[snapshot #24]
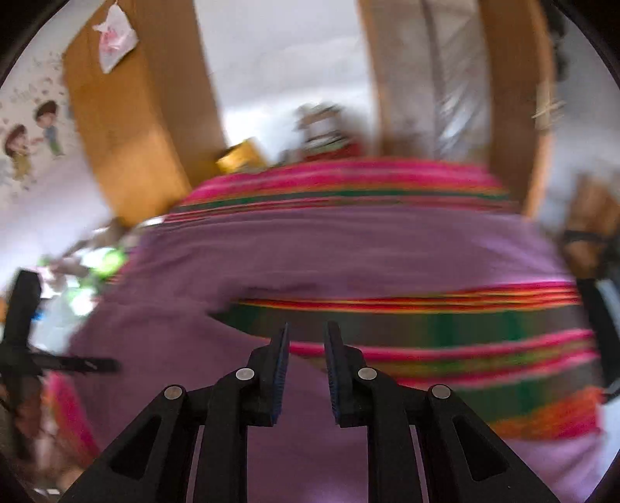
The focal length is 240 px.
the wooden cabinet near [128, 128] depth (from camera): 80.6 cm
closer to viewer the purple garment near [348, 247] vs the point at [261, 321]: the point at [261, 321]
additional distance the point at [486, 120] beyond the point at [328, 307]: 86.2 cm
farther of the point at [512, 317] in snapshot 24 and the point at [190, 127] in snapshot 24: the point at [190, 127] in snapshot 24
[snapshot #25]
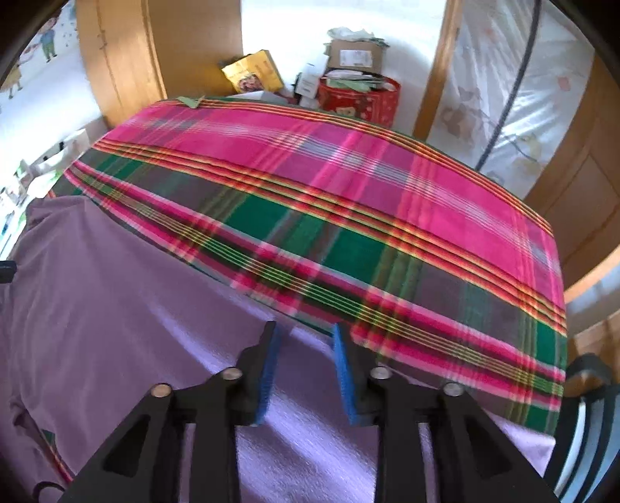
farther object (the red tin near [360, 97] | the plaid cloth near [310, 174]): the red tin
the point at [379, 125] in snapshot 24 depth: 116.2 cm
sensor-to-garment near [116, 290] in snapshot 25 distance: 13.1 cm
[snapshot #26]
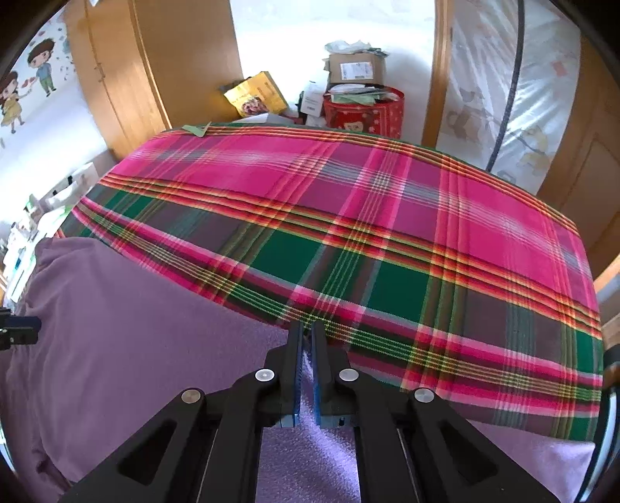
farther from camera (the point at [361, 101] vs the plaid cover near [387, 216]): the point at [361, 101]
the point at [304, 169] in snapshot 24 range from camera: 54.4 cm
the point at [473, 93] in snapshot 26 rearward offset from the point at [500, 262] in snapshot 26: 61.5 cm
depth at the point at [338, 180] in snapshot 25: 19.7 cm
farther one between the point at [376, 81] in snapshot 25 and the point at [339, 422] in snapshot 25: the point at [376, 81] in snapshot 25
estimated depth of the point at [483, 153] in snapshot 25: 100.5 cm
